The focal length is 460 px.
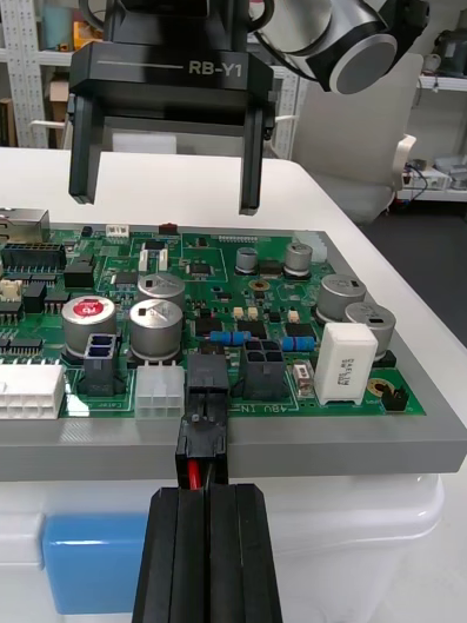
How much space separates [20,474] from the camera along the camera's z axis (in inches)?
5.13

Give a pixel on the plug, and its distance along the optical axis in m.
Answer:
[204, 436], 0.119 m

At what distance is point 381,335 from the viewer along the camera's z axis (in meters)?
0.160

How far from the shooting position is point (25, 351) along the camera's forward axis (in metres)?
0.158

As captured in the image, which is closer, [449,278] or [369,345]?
[369,345]

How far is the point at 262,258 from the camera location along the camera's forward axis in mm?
235

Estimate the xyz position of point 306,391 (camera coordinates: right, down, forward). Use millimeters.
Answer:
(23, 26, 151)

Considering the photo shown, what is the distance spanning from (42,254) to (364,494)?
0.547 ft

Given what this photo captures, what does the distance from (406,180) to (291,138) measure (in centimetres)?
171.9

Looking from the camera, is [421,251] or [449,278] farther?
[421,251]

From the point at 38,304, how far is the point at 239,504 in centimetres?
11.7

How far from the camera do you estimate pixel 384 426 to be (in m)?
0.142

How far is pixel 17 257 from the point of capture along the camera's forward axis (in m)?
0.205

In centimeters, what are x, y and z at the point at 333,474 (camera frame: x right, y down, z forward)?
(3.0, 4.9, 14.2)

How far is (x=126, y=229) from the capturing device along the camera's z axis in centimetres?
24.9

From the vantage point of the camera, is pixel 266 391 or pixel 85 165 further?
pixel 85 165

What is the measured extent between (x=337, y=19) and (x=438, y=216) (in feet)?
11.453

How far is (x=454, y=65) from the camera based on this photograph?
3007 millimetres
